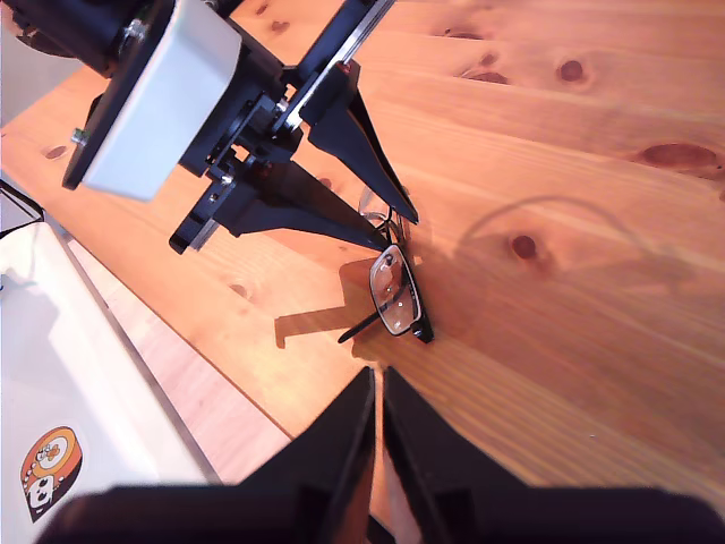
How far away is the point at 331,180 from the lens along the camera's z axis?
37.3 centimetres

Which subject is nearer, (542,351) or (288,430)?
(542,351)

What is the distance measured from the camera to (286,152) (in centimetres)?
24.6

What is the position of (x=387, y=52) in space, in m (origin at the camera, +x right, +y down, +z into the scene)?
(0.016, -0.198, 0.459)

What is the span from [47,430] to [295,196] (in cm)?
19.7

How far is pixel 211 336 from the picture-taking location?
319 mm

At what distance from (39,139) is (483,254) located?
606 mm

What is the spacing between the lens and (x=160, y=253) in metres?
0.39

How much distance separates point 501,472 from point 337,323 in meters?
0.21

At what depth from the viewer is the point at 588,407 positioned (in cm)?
21.5

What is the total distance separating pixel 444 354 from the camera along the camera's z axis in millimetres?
254

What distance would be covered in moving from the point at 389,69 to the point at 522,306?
0.895ft

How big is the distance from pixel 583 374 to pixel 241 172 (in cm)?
18.2

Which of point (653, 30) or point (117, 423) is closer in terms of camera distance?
point (117, 423)

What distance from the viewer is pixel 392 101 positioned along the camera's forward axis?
1.341 ft

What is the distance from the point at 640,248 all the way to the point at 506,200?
78mm

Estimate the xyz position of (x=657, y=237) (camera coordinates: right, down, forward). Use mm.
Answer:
(140, -18, 252)

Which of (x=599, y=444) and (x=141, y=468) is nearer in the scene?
(x=599, y=444)

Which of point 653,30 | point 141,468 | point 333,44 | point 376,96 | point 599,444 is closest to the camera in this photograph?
point 599,444

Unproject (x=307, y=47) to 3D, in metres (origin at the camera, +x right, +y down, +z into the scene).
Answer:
(-0.064, -0.232, 0.524)

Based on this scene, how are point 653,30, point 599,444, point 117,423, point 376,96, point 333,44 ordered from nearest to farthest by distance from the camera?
point 599,444 < point 333,44 < point 117,423 < point 653,30 < point 376,96

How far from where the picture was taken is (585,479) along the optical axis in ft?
0.65

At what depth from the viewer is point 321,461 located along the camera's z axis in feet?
0.28
